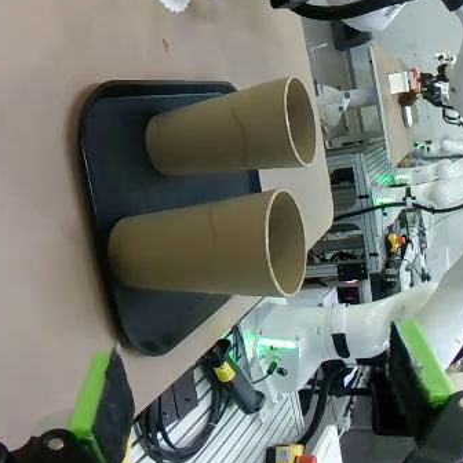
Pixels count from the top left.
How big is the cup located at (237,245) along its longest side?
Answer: 0.169 meters
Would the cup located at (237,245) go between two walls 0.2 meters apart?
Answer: yes
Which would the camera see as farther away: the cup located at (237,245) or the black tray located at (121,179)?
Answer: the black tray
